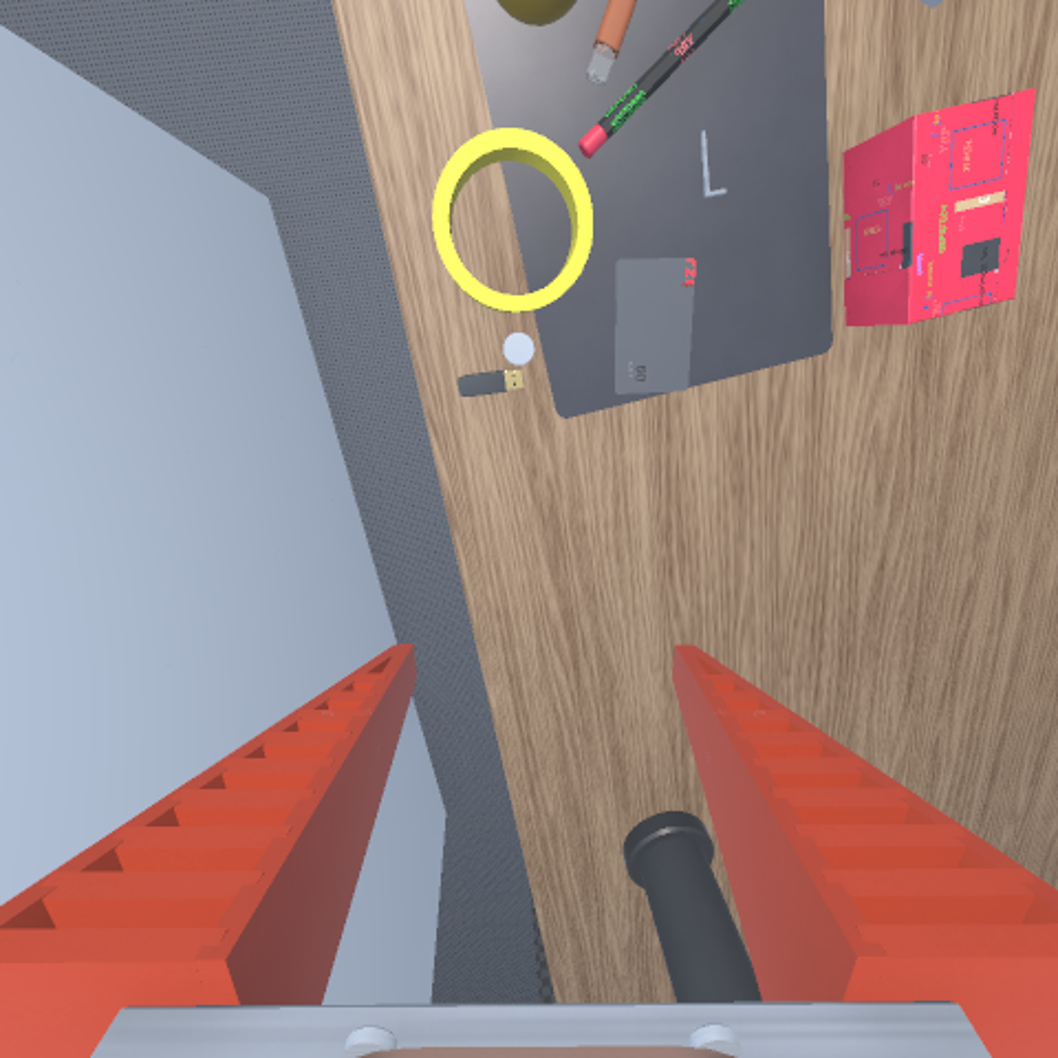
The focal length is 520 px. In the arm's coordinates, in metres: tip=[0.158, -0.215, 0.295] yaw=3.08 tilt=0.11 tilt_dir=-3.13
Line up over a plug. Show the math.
Plug: pixel (490, 382)
Going straight down, the gripper lands at: (505, 453)
Error right in the picture ≈ -0.009 m
Error up in the picture ≈ 0.051 m
Picture right, in the arm's axes = (cos(yaw), sin(yaw)) = (cos(3.08), sin(3.08)) = (-0.998, 0.062)
Picture up, in the arm's axes = (-sin(yaw), cos(yaw)) = (-0.062, -0.998)
Move = error right × picture right + error up × picture up = -0.009 × (-0.998, 0.062) + 0.051 × (-0.062, -0.998) = (0.006, -0.051) m
Target = tip + move = (0.158, -0.215) + (0.006, -0.051) = (0.164, -0.266) m
Length of the move = √(0.006² + (-0.051)²) = 0.051 m
Lined up before the move (within 0.02 m)? 0.051 ≥ 0.02, so no
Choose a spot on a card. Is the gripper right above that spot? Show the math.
Card: pixel (653, 325)
Going straight down, the gripper lands at: (505, 453)
Error right in the picture ≈ 0.103 m
Error up in the picture ≈ 0.087 m
Picture right, in the arm's axes = (cos(yaw), sin(yaw)) = (cos(3.08), sin(3.08)) = (-0.998, 0.062)
Picture up, in the arm's axes = (-sin(yaw), cos(yaw)) = (-0.062, -0.998)
Move = error right × picture right + error up × picture up = 0.103 × (-0.998, 0.062) + 0.087 × (-0.062, -0.998) = (-0.108, -0.080) m
Target = tip + move = (0.158, -0.215) + (-0.108, -0.080) = (0.050, -0.295) m
Length of the move = √((-0.108)² + (-0.080)²) = 0.134 m
Lined up (within 0.02 m)? 0.134 ≥ 0.02, so no
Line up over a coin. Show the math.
Coin: pixel (519, 349)
Going straight down, the gripper lands at: (505, 453)
Error right in the picture ≈ 0.011 m
Error up in the picture ≈ 0.071 m
Picture right, in the arm's axes = (cos(yaw), sin(yaw)) = (cos(3.08), sin(3.08)) = (-0.998, 0.062)
Picture up, in the arm's axes = (-sin(yaw), cos(yaw)) = (-0.062, -0.998)
Move = error right × picture right + error up × picture up = 0.011 × (-0.998, 0.062) + 0.071 × (-0.062, -0.998) = (-0.015, -0.070) m
Target = tip + move = (0.158, -0.215) + (-0.015, -0.070) = (0.143, -0.285) m
Length of the move = √((-0.015)² + (-0.070)²) = 0.072 m
Lined up before the move (within 0.02 m)? 0.072 ≥ 0.02, so no
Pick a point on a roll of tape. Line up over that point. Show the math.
Roll of tape: pixel (538, 159)
Going straight down, the gripper lands at: (505, 453)
Error right in the picture ≈ 0.022 m
Error up in the picture ≈ 0.176 m
Picture right, in the arm's axes = (cos(yaw), sin(yaw)) = (cos(3.08), sin(3.08)) = (-0.998, 0.062)
Picture up, in the arm's axes = (-sin(yaw), cos(yaw)) = (-0.062, -0.998)
Move = error right × picture right + error up × picture up = 0.022 × (-0.998, 0.062) + 0.176 × (-0.062, -0.998) = (-0.033, -0.174) m
Target = tip + move = (0.158, -0.215) + (-0.033, -0.174) = (0.125, -0.389) m
Length of the move = √((-0.033)² + (-0.174)²) = 0.177 m
Lined up before the move (within 0.02 m)? 0.177 ≥ 0.02, so no
